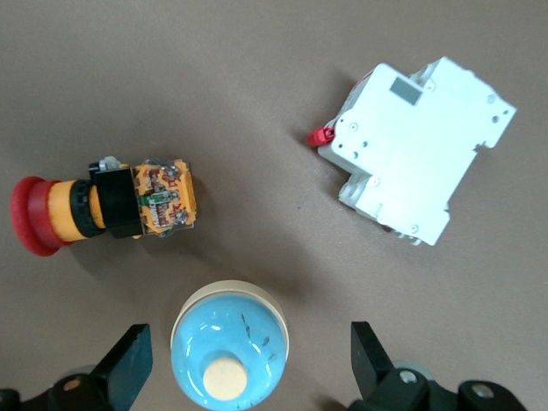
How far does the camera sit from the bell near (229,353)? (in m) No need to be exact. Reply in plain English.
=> Measured from the camera, the bell near (229,353) is 0.16m away.
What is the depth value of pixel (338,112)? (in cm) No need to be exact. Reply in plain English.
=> Looking through the camera, pixel (338,112) is about 18cm away.
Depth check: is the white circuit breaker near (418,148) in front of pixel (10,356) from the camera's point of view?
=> yes
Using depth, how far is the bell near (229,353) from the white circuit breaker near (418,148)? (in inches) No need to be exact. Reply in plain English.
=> The Euclidean distance from the bell near (229,353) to the white circuit breaker near (418,148) measures 5in.
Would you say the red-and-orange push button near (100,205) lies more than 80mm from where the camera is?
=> yes
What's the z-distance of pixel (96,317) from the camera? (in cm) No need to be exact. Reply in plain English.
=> From where the picture was taken, pixel (96,317) is about 19cm away.
